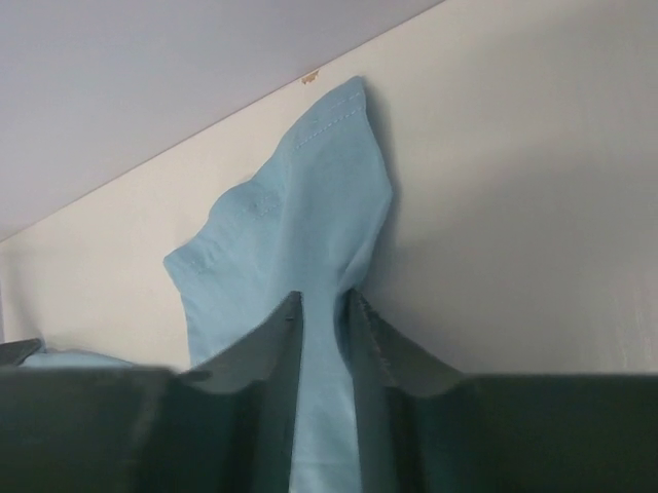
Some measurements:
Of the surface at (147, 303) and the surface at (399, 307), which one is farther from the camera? The surface at (147, 303) sits farther back.
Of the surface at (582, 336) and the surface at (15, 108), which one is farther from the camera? The surface at (15, 108) sits farther back.
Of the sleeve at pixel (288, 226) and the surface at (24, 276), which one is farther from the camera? The surface at (24, 276) sits farther back.
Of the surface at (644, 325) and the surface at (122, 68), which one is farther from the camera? The surface at (122, 68) sits farther back.
